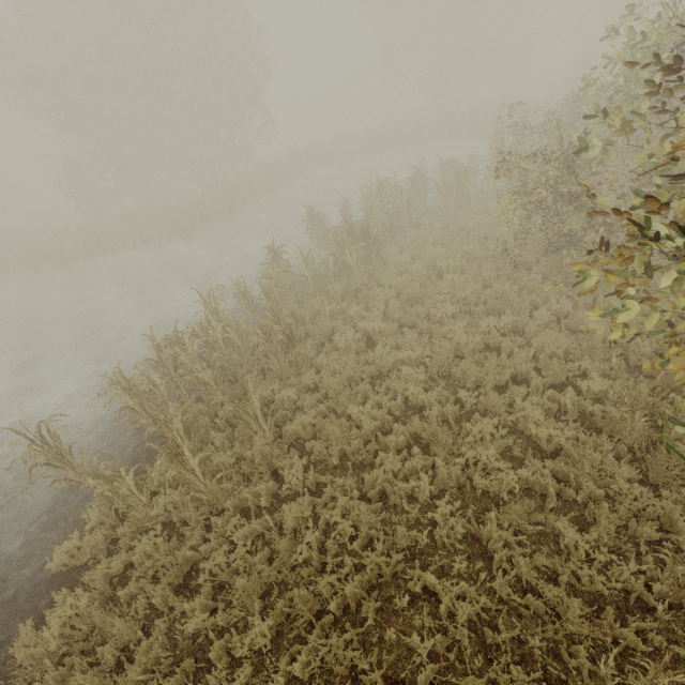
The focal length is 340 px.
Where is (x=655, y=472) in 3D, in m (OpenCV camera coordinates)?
(4.27, 1.77, 4.67)

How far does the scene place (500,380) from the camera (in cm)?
655

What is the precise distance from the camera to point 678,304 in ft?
9.97

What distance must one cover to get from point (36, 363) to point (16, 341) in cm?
342

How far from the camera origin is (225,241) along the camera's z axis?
61.8 feet

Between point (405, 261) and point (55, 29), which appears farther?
point (55, 29)

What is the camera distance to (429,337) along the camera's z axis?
27.3ft

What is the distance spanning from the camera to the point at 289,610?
4309 millimetres

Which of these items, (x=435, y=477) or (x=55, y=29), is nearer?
(x=435, y=477)

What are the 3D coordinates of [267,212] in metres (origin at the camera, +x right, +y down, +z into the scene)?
(-4.81, -8.29, 21.84)

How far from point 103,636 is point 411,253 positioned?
11.3 metres

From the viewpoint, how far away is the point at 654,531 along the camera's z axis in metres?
4.10

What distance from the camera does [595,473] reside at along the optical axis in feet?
15.6

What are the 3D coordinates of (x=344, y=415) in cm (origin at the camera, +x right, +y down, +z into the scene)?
(3, 148, 693)

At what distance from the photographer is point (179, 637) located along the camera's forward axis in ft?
14.8

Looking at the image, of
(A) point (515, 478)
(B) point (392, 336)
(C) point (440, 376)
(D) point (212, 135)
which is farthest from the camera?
(D) point (212, 135)

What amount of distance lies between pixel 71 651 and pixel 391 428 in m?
5.52

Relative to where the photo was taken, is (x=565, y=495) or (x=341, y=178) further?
(x=341, y=178)

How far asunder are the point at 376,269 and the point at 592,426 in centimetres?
761

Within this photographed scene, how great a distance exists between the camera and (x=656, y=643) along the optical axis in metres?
3.56

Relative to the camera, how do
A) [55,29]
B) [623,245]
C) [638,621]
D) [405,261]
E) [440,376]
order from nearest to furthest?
[623,245] → [638,621] → [440,376] → [405,261] → [55,29]

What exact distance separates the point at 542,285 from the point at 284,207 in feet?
58.5

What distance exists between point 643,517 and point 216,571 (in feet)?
18.9
